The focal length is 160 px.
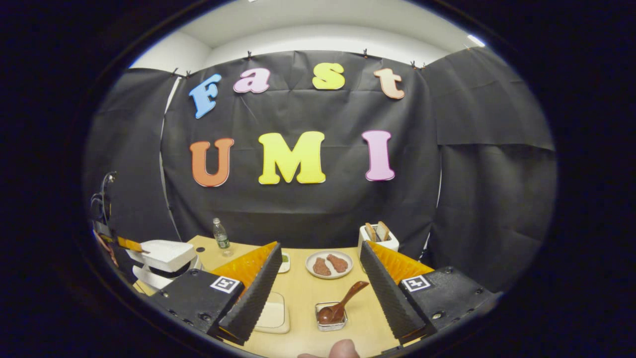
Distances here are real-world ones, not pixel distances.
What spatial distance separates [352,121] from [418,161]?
0.497 m

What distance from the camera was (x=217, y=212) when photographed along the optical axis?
2.681 feet

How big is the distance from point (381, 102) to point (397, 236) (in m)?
0.975

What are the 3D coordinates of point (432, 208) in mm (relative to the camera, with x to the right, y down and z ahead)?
(758, 202, 876)

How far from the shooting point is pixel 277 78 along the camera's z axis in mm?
791

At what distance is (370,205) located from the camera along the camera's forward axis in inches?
34.33

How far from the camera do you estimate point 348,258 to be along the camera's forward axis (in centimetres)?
63.1

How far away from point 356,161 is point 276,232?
2.088 feet

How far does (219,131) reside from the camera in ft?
2.539

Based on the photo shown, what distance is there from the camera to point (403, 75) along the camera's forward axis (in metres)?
0.830

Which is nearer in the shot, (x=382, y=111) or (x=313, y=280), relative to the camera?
(x=313, y=280)

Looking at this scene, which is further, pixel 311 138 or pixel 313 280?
pixel 311 138

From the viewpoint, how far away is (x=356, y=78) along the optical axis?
0.829 metres

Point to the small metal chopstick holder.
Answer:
(331, 318)

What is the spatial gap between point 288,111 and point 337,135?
0.326 metres

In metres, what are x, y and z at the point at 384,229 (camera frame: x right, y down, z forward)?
(0.263, 0.221, 0.591)

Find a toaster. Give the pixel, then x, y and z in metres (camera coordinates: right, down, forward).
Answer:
(378,238), at (0.239, 0.260, 0.582)

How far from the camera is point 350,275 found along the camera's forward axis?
53.8 cm
